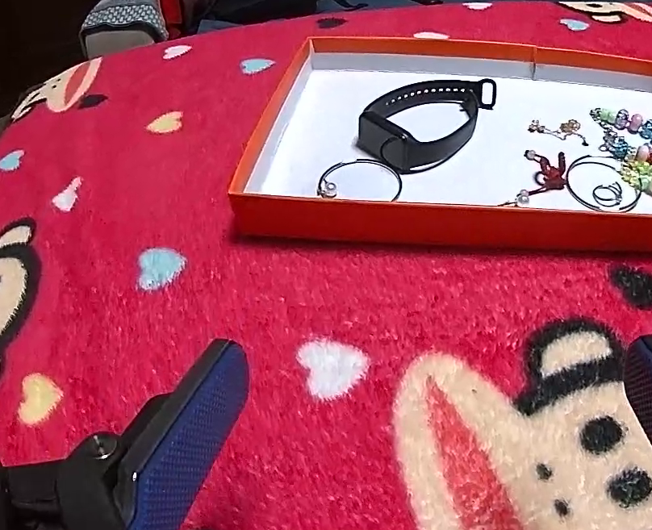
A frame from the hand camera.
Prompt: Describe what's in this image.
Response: A shallow orange box with a white interior holds a black wristband, thin rings and beaded jewelry on a red blanket printed with hearts and cartoon monkeys, with blue-padded gripper fingers at the edges.

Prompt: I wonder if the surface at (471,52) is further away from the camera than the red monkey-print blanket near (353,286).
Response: yes

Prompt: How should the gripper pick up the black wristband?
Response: Pinch it gently by the flexible strap and lift straight up so it doesn't catch the thin ring next to it.

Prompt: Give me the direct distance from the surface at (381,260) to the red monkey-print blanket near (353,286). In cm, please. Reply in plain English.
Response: The segment joining the surface at (381,260) and the red monkey-print blanket near (353,286) has a length of 2.2 cm.

